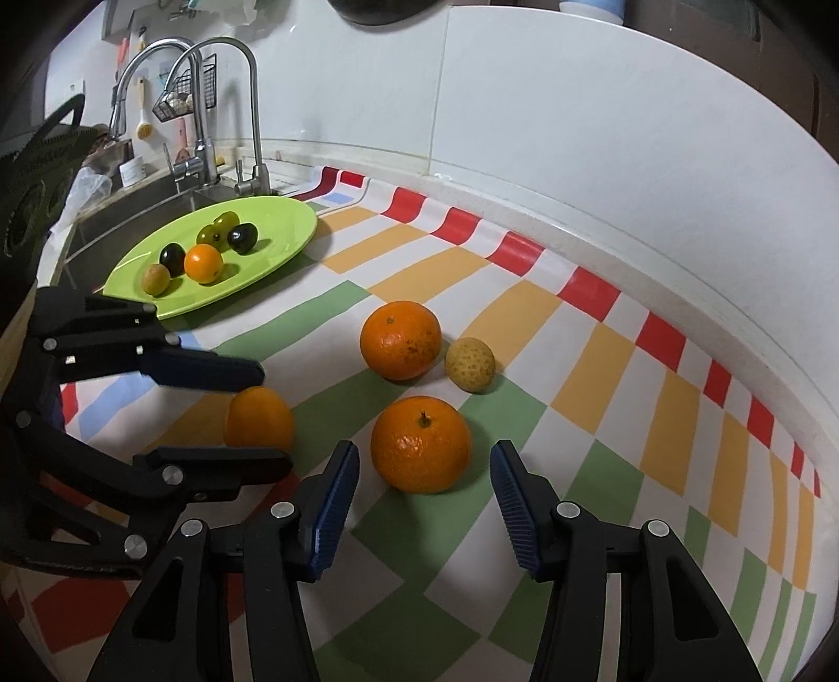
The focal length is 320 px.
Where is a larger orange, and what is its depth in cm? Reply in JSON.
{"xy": [420, 441], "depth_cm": 11.2}
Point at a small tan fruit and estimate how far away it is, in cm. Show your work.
Position in the image: (470, 361)
Edges: (462, 389), (478, 339)
Size in the image = sqrt((478 - 462)^2 + (389 - 339)^2) = 52 px
Actual size ≈ 2.6 cm
Depth = focal length * actual size / size in the image = 320 * 2.6 / 52 = 16.0 cm
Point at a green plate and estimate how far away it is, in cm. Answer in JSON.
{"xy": [287, 223], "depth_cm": 26.5}
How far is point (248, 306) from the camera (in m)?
0.199
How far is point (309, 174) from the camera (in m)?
0.400
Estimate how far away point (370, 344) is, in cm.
15.6
